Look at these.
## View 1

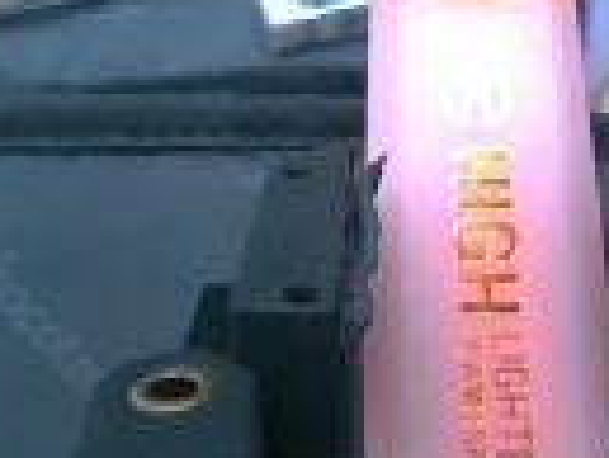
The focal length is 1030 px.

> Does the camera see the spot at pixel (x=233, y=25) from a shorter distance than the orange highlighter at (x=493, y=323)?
no
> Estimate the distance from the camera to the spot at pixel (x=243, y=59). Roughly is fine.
26cm
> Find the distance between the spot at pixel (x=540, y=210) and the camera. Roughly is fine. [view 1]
11cm
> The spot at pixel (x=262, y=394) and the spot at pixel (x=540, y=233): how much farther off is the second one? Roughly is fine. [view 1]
3cm
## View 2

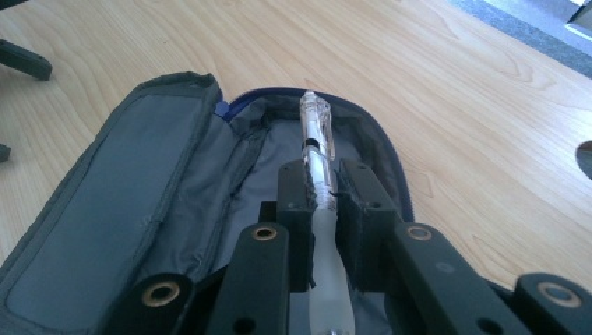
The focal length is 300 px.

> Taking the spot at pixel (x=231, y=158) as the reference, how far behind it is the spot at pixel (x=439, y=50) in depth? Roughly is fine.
7cm
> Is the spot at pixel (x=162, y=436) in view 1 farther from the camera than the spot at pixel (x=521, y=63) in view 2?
no
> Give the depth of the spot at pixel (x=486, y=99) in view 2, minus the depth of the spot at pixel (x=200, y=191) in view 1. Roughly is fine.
7cm
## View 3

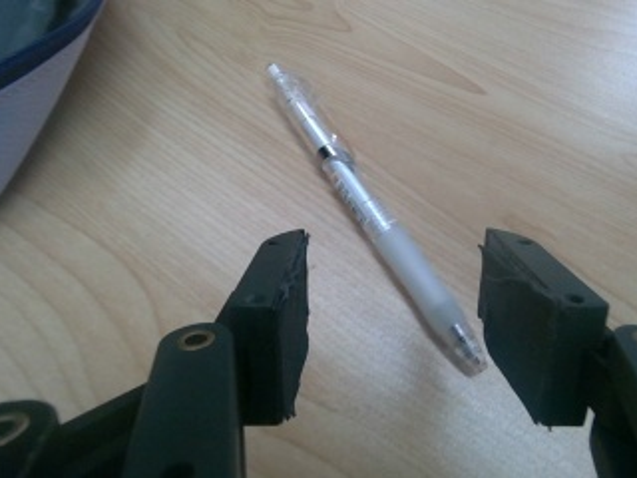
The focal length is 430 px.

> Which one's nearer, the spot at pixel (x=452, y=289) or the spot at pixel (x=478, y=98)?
the spot at pixel (x=452, y=289)
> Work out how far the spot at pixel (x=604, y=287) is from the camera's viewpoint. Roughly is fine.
14cm
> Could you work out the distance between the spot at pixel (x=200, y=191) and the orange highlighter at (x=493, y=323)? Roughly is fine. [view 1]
11cm
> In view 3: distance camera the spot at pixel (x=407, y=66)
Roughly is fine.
20cm
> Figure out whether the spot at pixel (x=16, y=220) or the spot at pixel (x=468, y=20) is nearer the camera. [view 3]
the spot at pixel (x=16, y=220)
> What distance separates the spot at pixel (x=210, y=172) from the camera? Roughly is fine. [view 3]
18cm
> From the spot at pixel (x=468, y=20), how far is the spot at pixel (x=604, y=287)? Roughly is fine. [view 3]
14cm
